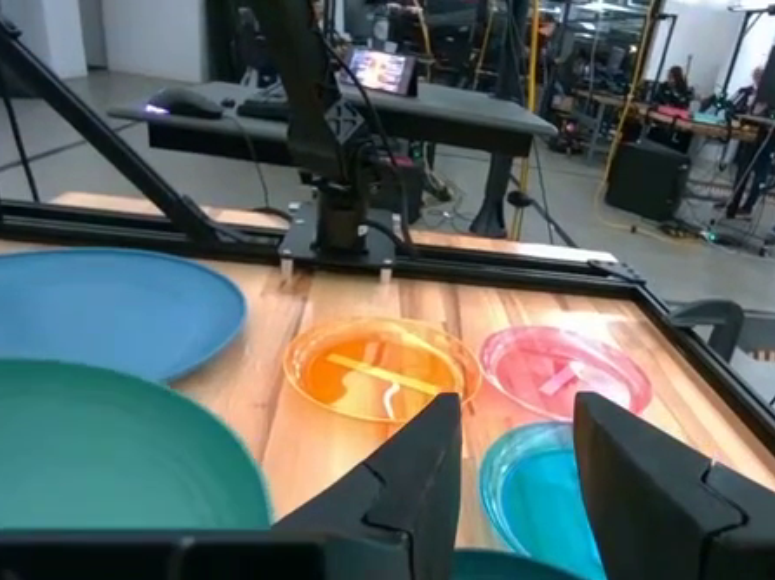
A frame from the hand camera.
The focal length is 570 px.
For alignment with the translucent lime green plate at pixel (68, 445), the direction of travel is left.
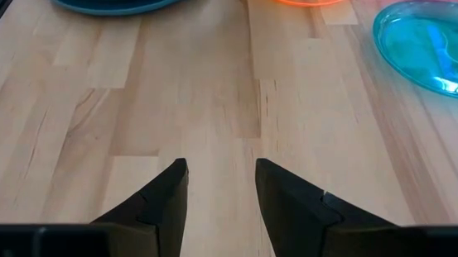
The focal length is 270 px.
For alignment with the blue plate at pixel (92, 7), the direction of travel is left.
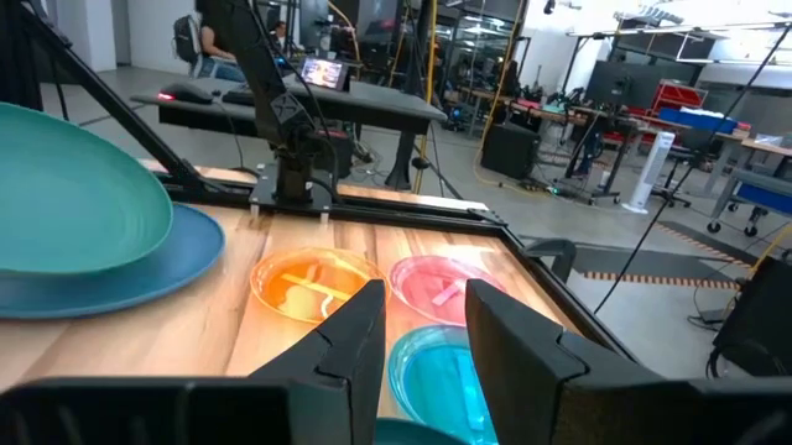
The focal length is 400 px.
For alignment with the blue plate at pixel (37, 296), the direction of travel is left.
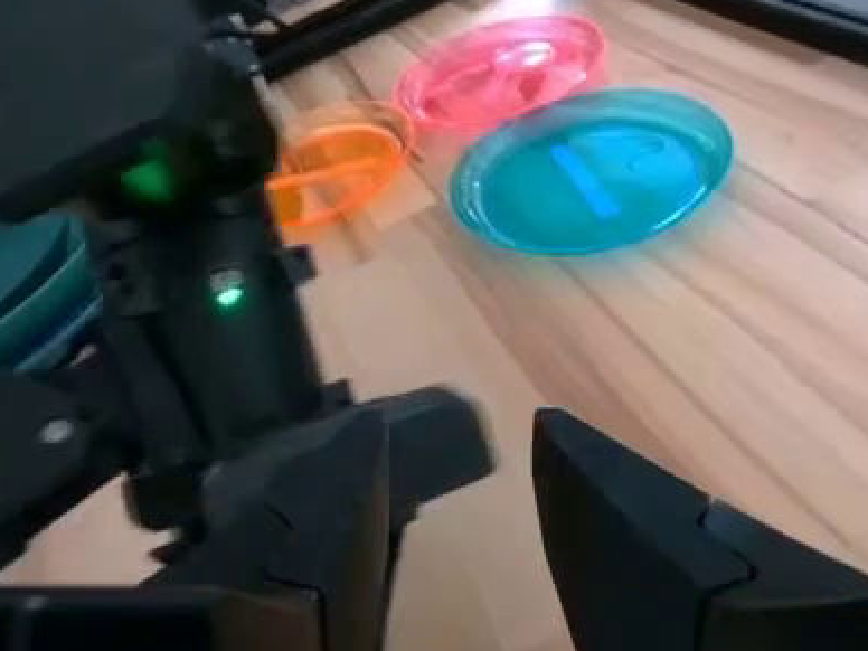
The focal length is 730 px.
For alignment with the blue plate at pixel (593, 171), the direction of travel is right.
